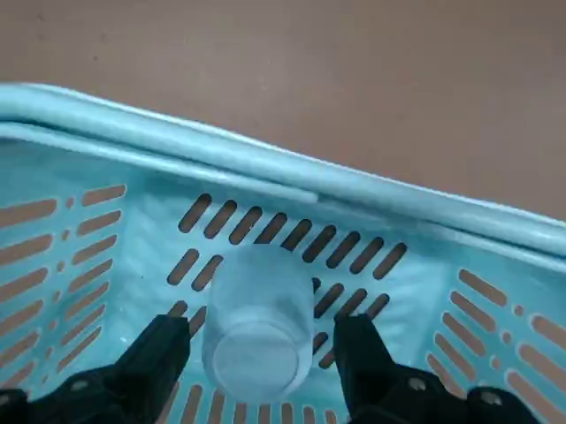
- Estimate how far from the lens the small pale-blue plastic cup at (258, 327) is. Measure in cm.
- 16.6 centimeters
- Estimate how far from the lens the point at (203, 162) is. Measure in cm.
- 8.8 centimeters
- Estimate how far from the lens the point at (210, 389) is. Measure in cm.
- 24.8 centimeters
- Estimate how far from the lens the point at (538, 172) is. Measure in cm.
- 24.9 centimeters
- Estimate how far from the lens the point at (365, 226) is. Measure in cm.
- 24.7 centimeters
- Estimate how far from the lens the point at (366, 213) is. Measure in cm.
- 9.8 centimeters
